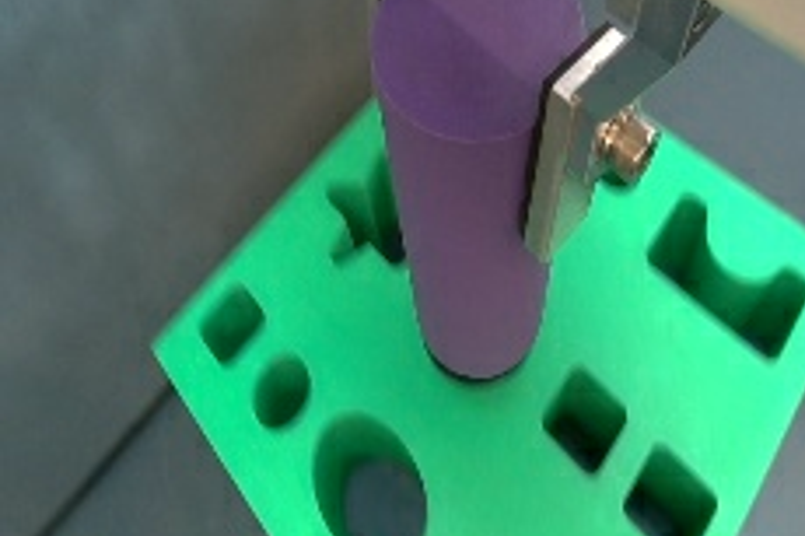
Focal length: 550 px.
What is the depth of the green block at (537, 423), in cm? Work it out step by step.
Physical size ≈ 23.8 cm
Opposite edges: (221, 269), (743, 524)
Apparent size = √((743 − 221)² + (524 − 269)²) = 581 px
Depth = focal length × physical size / apparent size = 550 × 23.8 / 581 = 22.5 cm
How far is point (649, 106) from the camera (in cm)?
34.4
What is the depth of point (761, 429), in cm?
20.8
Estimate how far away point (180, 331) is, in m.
0.26
